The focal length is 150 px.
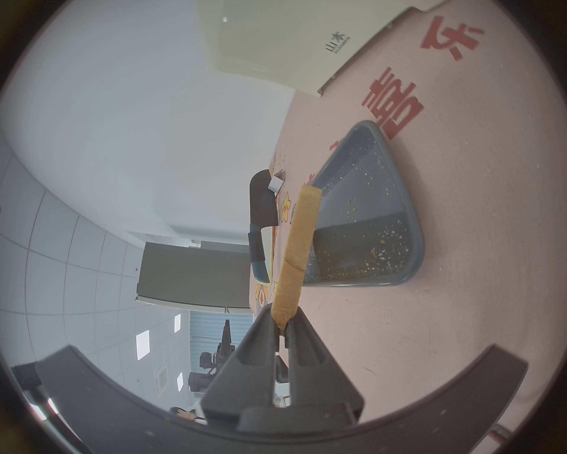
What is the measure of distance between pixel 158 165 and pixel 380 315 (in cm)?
86.4

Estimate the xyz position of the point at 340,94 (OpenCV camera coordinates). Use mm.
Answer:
(65, -150, 134)

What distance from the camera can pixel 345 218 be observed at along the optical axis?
12.2cm

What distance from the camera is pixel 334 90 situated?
0.146 m

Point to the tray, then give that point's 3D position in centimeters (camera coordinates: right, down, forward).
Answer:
[379,260], at (5.9, 2.1, 8.4)

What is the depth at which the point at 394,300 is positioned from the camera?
0.232ft

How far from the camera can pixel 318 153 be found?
18.5cm

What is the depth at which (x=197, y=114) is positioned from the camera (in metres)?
0.369

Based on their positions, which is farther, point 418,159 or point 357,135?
point 357,135

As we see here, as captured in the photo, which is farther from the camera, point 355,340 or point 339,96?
point 339,96

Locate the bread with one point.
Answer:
(297, 248)

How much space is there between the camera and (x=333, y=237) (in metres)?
0.136

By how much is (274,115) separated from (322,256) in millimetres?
429

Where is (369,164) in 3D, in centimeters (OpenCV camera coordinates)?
(6.2, -4.5, 9.7)

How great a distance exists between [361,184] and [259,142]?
1.642ft

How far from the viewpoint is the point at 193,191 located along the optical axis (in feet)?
2.536

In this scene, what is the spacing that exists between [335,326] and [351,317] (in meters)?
0.025

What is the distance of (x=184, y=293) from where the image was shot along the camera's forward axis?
1.026 m

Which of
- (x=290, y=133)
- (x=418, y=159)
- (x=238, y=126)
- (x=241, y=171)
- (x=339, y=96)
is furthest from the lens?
(x=241, y=171)
